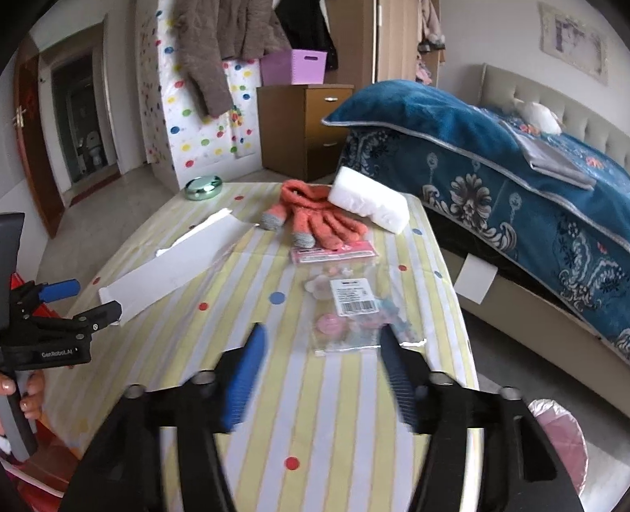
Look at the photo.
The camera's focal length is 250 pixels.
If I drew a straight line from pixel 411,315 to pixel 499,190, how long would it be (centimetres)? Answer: 33.3
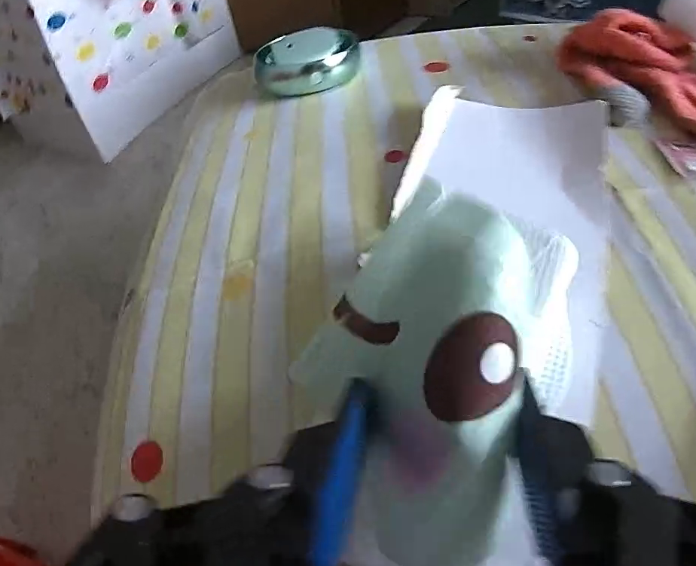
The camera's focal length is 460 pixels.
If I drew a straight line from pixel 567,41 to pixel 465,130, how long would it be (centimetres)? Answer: 10.3
